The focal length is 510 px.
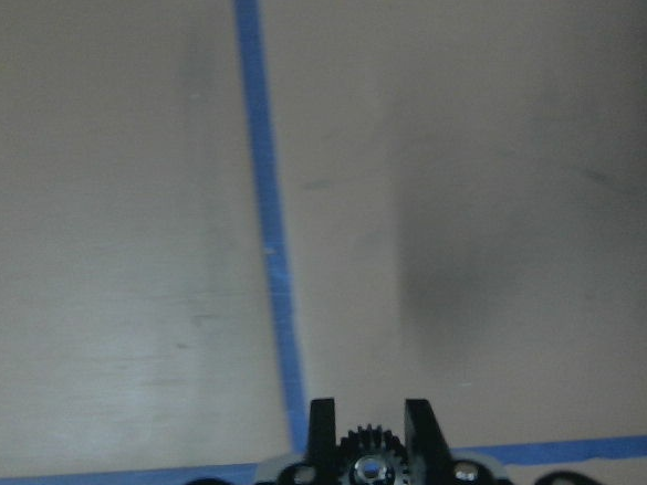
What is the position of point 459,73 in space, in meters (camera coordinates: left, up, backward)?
(-0.053, 0.066, -0.200)

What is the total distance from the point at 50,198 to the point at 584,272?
0.721ft

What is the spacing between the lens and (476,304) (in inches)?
8.27

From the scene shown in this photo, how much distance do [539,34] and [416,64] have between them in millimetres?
48

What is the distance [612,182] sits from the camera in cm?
20.3

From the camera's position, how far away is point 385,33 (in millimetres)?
200

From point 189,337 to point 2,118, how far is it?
0.12 meters

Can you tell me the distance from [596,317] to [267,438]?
146 millimetres

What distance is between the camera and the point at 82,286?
216 millimetres

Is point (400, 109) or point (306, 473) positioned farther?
point (400, 109)

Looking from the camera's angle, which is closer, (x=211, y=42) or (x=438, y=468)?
(x=438, y=468)

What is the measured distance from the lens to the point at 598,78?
0.651 feet

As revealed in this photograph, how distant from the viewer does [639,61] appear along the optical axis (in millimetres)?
197

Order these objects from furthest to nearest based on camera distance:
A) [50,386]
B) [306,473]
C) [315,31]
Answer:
[50,386], [315,31], [306,473]

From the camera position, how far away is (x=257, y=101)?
20.5 centimetres

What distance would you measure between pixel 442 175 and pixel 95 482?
0.20 m

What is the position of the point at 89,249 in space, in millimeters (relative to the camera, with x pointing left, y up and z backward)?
(97, -3, -214)

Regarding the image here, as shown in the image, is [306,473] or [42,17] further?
[42,17]

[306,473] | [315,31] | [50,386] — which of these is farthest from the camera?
[50,386]

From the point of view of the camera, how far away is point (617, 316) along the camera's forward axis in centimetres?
20.8

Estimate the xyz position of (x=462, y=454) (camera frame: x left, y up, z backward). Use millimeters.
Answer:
(-54, -82, -196)

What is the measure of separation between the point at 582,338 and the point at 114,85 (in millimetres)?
215

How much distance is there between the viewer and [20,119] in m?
0.21
